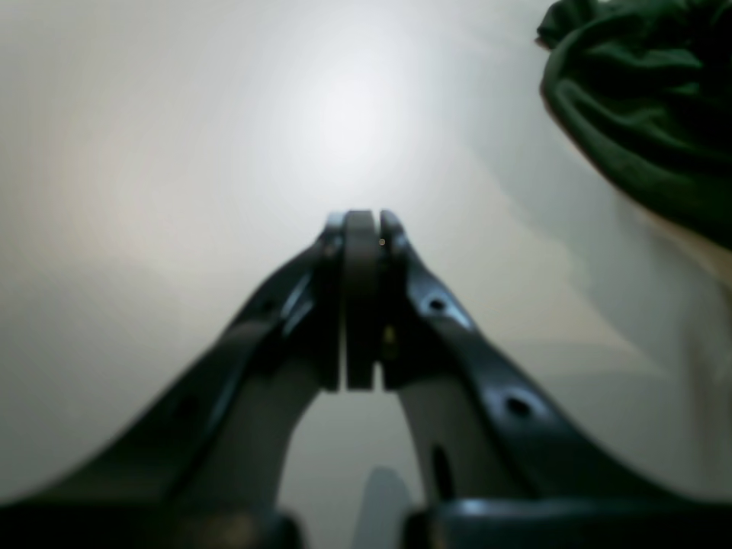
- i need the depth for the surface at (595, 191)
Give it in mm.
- roughly 273 mm
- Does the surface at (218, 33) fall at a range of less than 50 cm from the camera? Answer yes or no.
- yes
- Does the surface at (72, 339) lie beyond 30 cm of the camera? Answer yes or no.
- no
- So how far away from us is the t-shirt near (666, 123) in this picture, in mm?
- roughly 297 mm
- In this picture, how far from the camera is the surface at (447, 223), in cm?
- roughly 23.2 cm
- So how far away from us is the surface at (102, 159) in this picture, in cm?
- roughly 19.7 cm
